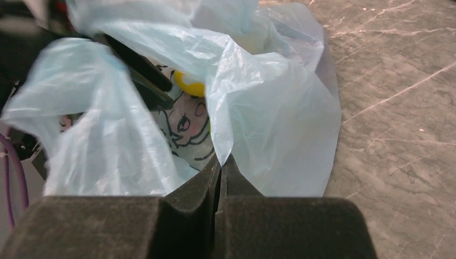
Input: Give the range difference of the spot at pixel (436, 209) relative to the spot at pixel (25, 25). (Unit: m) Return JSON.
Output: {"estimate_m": 0.07}
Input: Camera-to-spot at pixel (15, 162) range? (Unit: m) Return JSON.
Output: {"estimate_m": 0.38}
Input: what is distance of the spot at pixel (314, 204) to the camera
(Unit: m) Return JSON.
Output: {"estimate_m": 0.03}
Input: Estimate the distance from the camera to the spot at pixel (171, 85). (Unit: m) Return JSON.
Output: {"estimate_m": 0.29}
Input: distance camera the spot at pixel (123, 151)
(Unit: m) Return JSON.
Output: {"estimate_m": 0.17}
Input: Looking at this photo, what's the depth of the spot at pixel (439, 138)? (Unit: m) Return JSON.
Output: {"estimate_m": 0.26}
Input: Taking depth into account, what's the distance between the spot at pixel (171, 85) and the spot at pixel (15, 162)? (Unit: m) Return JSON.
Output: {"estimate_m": 0.32}
